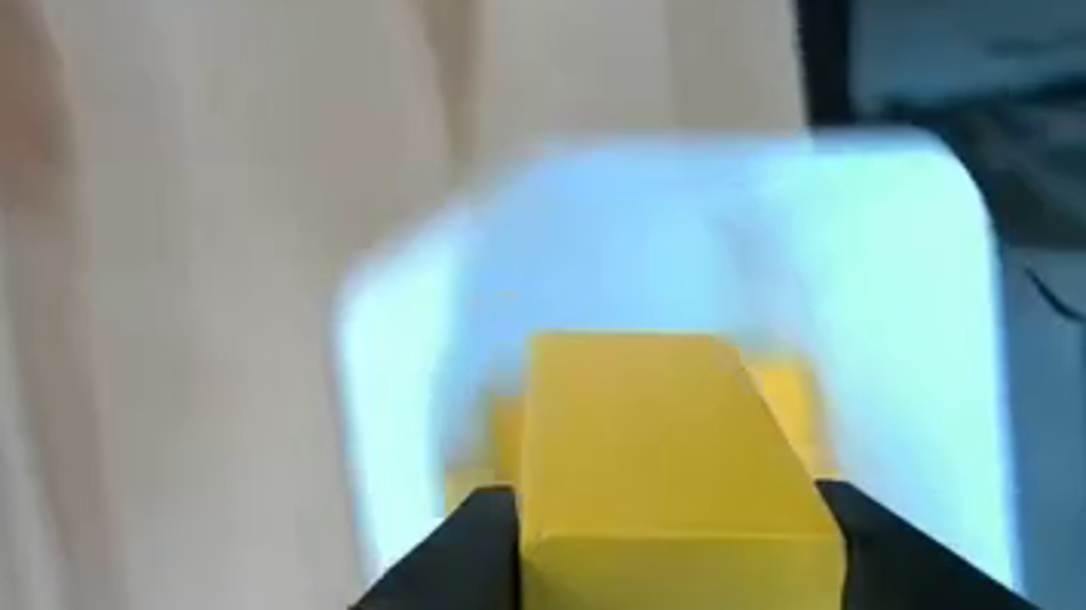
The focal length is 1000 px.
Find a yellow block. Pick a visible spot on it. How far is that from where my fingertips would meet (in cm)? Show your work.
Where the fingertips would meet: pixel (666, 542), depth ≈ 11.0 cm
Yellow block: pixel (679, 537), depth ≈ 8.7 cm
Forward = object depth − fingertip depth = 8.7 − 11.0 = -2.3 cm
Right of the fingertips ≈ -0.1 cm
Down from the fingertips ≈ -0.4 cm
Total distance = √(forward² + right² + down²) = √((-2.3)² + (-0.1)² + (-0.4)²) = 2.3 cm
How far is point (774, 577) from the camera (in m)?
0.088
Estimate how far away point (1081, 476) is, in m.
1.536
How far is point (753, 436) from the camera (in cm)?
11.0
